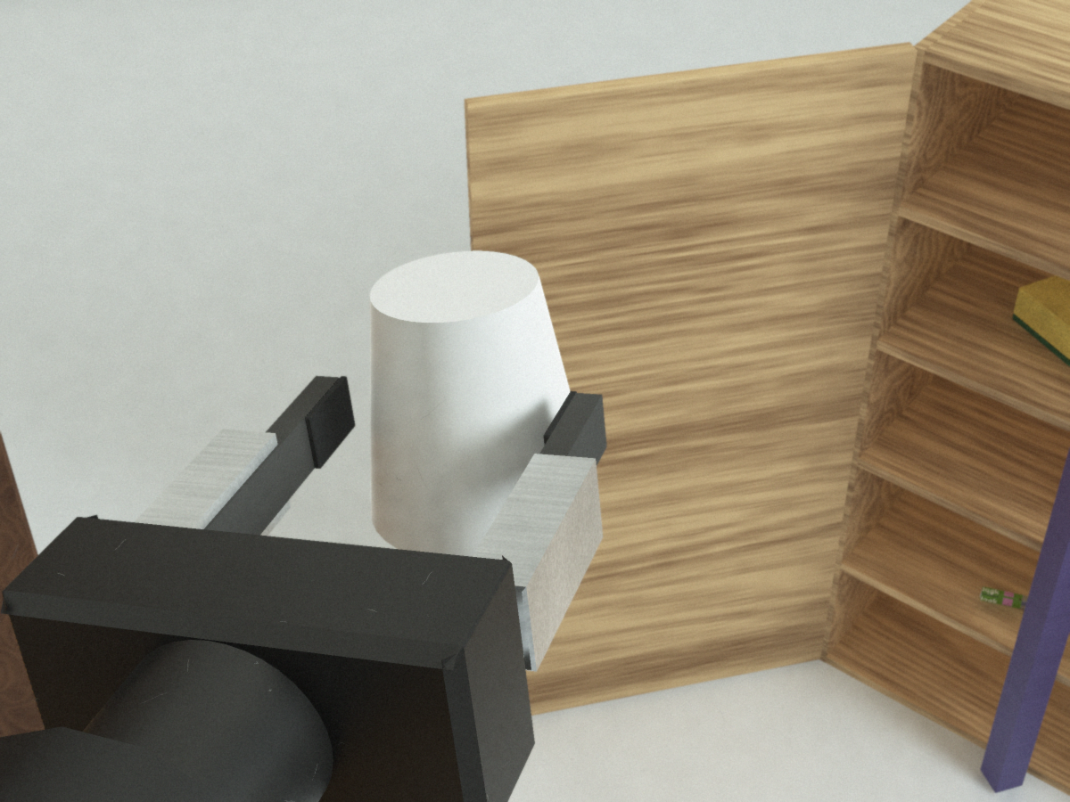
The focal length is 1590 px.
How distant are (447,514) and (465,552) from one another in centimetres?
1.4

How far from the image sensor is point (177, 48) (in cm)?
286.1

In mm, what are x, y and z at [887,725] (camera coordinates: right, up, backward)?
(374, -345, -1690)

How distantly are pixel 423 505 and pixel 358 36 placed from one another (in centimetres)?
249.3

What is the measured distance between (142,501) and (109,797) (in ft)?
5.581

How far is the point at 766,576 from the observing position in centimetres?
164.6

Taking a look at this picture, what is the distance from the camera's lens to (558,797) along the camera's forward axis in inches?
63.97

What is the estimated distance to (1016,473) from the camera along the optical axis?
1.541 meters

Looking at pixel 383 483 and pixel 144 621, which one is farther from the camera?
pixel 383 483

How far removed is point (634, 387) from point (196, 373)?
90.3 cm

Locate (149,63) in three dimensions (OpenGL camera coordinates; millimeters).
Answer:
(-683, 598, -2819)

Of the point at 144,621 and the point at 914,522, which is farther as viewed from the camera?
the point at 914,522

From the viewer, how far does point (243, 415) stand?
6.847 feet

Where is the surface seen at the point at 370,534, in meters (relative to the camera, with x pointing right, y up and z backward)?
(-0.198, -0.161, -1.917)

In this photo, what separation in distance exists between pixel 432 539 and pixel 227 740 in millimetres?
170

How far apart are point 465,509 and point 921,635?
53.56 inches

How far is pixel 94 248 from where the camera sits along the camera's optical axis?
2384mm

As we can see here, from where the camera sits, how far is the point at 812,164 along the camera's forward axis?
1.324 meters

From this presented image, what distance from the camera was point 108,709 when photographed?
0.362m

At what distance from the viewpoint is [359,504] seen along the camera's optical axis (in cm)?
195.6

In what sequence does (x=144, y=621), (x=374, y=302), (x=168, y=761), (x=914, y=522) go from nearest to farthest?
(x=168, y=761) → (x=144, y=621) → (x=374, y=302) → (x=914, y=522)

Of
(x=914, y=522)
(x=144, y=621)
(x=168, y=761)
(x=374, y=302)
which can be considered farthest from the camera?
(x=914, y=522)
